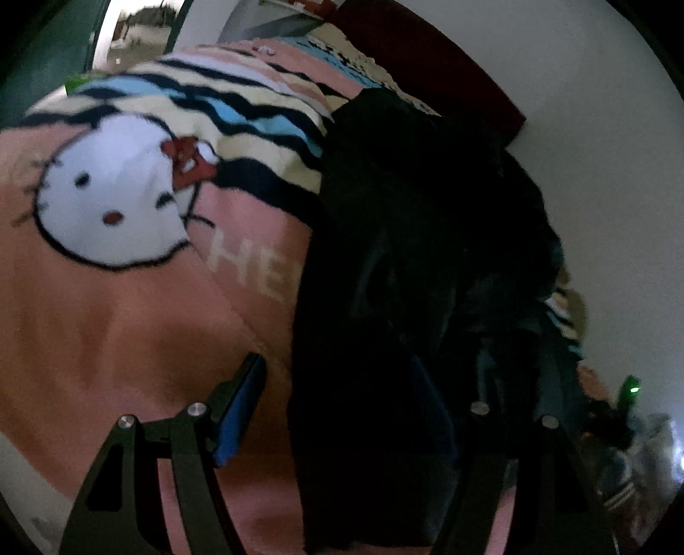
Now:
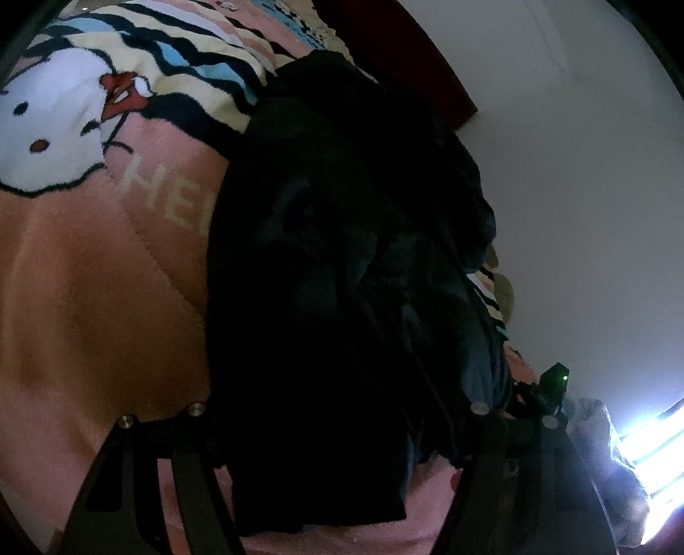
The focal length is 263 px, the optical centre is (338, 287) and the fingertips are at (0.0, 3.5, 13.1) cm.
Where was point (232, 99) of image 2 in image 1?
[298, 156]
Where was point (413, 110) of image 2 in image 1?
[470, 146]
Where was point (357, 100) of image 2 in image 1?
[416, 143]
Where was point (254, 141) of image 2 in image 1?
[331, 203]
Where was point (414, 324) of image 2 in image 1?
[491, 370]
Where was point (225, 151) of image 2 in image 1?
[305, 217]
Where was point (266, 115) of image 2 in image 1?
[335, 171]
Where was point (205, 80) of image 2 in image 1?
[267, 137]
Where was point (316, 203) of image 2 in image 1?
[396, 267]
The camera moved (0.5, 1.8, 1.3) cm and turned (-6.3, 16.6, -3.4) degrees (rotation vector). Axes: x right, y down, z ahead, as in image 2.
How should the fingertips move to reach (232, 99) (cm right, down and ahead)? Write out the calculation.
In image 1: (298, 156)
Lens distortion: too large to triangulate
Depth by eye ≈ 17.0 cm
Right of the camera ≈ -9.2 cm
Down from the camera ≈ -16.3 cm
From the fingertips = (right, down, depth) - fingertips = (-9.2, -16.3, 17.0) - (0.0, 3.5, 13.1) = (-9.2, -19.8, 3.9) cm
Would closing now pinch that exact spot? no
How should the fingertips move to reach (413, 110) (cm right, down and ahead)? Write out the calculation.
In image 1: (470, 146)
Lens distortion: too large to triangulate
Depth by eye ≈ 22.6 cm
Right of the camera ≈ 8.0 cm
Down from the camera ≈ -18.9 cm
From the fingertips = (right, down, depth) - fingertips = (8.0, -18.9, 22.6) - (0.0, 3.5, 13.1) = (8.0, -22.4, 9.5) cm
Would closing now pinch that exact spot? no
